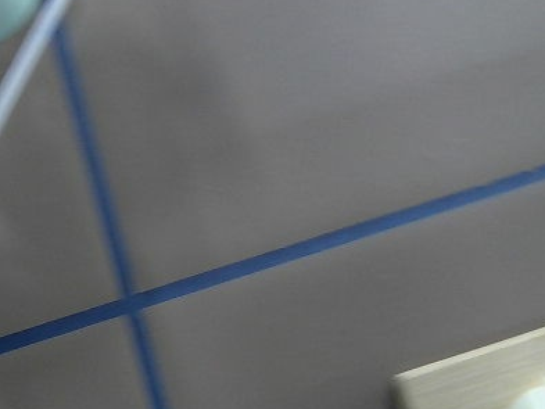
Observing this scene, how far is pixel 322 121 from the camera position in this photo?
42.9 cm

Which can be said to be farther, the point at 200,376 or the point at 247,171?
the point at 247,171

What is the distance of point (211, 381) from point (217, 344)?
0.023 meters

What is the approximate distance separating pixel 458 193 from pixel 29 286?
27.7 cm

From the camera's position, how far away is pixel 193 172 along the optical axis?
0.412 m

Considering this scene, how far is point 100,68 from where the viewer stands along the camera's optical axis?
42.1 cm

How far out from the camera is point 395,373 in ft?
1.302

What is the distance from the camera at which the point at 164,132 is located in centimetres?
41.6

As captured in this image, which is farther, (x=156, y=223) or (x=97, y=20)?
(x=97, y=20)

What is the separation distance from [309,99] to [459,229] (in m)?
0.128

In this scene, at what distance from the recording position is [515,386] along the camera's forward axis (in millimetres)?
387

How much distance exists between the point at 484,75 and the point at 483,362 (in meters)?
0.189

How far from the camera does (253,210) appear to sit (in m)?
0.411

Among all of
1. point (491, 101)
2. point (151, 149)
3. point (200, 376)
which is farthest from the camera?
point (491, 101)

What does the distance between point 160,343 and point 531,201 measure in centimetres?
25.4

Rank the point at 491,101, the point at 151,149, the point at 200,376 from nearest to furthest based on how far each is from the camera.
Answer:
the point at 200,376 → the point at 151,149 → the point at 491,101

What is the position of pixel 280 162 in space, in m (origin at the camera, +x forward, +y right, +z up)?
(0.420, 0.005, 0.027)

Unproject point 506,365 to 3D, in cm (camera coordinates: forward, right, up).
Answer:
(38.9, 13.9, -9.6)

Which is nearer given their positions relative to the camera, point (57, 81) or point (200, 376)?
point (200, 376)

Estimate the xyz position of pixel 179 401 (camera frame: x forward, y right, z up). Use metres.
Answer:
(0.379, -0.056, -0.119)

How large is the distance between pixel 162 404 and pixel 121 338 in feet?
0.154

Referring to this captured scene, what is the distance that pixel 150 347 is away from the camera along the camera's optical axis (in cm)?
38.4

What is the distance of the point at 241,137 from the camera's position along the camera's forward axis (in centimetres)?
42.1
